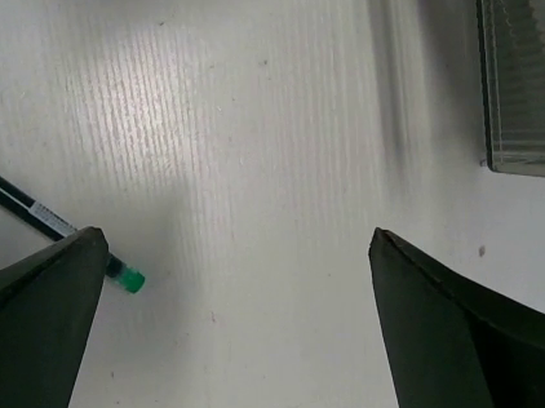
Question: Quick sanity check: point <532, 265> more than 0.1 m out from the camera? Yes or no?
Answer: Yes.

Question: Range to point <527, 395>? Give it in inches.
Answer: I'd estimate 2.7 in.

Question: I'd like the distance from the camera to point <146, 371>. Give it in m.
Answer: About 0.239 m from the camera.

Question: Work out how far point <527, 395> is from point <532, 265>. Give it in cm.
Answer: I get 31.6 cm.

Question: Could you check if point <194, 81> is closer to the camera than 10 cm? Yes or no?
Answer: No.

